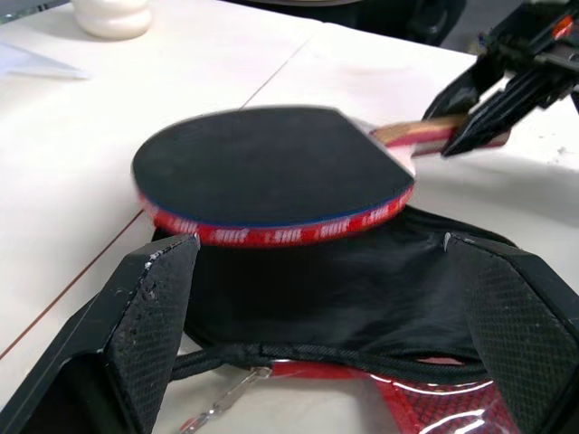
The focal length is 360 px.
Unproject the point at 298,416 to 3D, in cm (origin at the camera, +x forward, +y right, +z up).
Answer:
(17.4, 0.5, -9.7)

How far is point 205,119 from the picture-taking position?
230 mm

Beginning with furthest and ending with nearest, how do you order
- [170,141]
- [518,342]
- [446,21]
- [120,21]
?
[446,21] > [120,21] > [170,141] > [518,342]

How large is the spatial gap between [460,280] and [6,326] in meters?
0.229

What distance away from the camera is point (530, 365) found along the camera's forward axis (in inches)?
2.58

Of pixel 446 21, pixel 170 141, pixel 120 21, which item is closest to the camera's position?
pixel 170 141

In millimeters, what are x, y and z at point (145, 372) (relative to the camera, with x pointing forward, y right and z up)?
(67, -27, -29)

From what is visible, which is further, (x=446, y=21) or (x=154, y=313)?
(x=446, y=21)

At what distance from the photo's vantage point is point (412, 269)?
0.768 ft

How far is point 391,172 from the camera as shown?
0.191m

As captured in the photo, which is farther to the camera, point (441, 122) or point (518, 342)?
point (441, 122)

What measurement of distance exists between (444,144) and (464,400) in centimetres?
15.1

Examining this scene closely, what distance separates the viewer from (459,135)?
0.736 ft

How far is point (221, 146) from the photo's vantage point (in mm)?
204

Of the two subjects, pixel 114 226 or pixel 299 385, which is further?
pixel 114 226

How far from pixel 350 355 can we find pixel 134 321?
13.8 cm

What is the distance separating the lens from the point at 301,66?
472 millimetres

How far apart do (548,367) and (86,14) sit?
57.2cm

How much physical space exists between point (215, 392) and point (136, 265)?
0.131 m

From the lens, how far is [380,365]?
6.94 inches

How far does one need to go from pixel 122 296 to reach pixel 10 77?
0.451 meters

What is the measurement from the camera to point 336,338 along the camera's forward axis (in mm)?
194

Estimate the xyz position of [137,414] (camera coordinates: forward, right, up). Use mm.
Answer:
(65, -28, -36)
